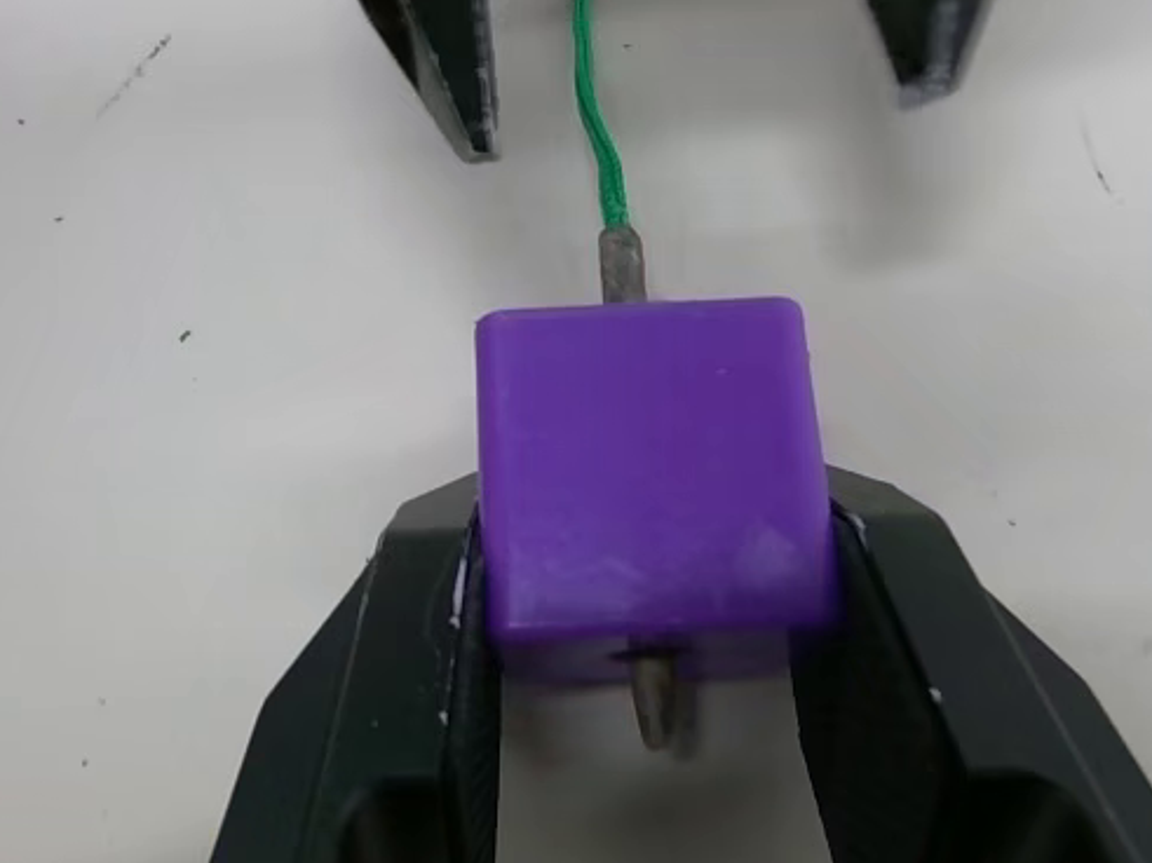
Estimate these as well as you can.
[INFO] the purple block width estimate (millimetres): 28
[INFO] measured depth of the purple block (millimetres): 75
